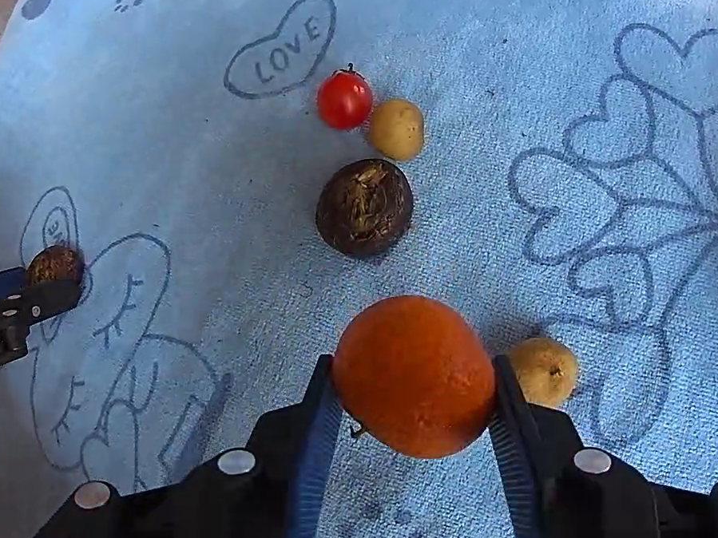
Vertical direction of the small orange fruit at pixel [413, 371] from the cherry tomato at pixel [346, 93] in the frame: down
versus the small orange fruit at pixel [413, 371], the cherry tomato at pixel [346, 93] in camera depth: farther
